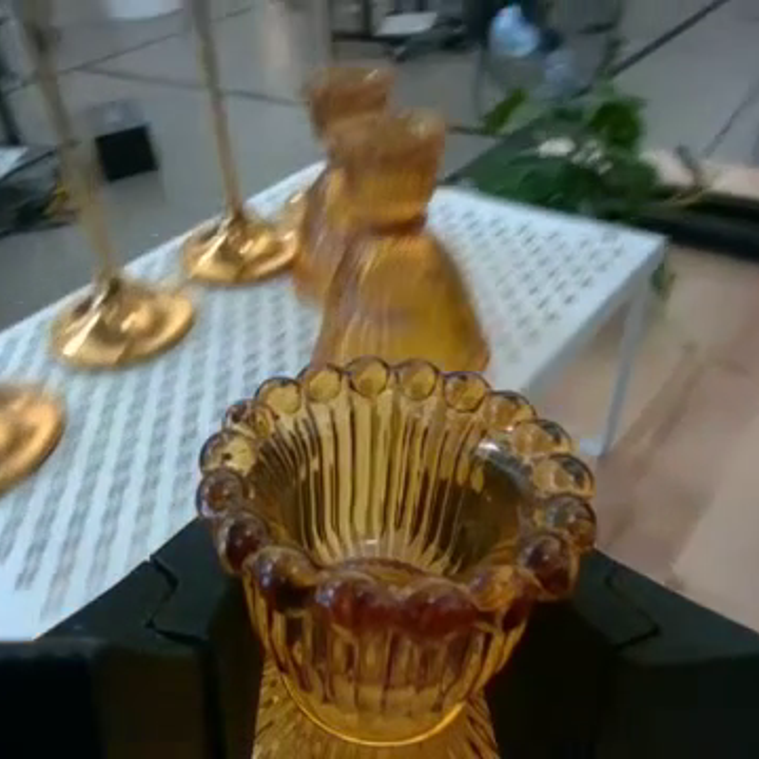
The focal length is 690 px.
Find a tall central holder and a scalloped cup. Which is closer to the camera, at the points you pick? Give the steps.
Tall central holder: pixel (127, 323), depth ≈ 29.6 cm
Scalloped cup: pixel (393, 496), depth ≈ 10.2 cm
Depths: 10.2 < 29.6
Closer: scalloped cup
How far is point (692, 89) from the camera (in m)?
2.94
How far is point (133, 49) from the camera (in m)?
4.87
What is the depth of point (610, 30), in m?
3.14
